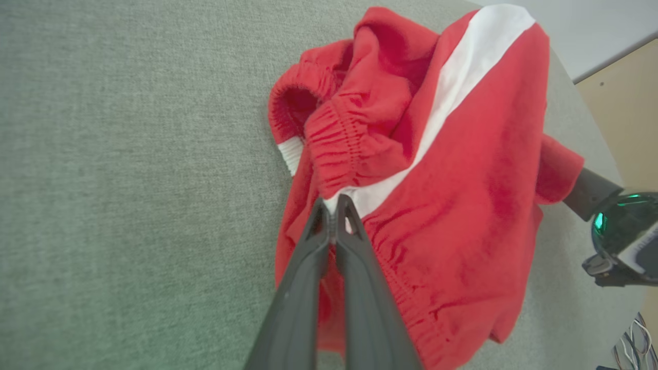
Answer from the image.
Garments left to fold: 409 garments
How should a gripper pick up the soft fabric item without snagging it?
Pinch a fold gently and lift slowly
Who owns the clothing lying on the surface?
The photo can't tell us who owns it.
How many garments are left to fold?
409 garments
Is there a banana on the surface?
No, there is no banana in view.
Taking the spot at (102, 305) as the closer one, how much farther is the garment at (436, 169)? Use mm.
The garment at (436, 169) sits 54 mm further back.
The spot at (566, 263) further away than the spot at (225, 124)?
yep
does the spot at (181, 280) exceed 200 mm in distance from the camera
nope
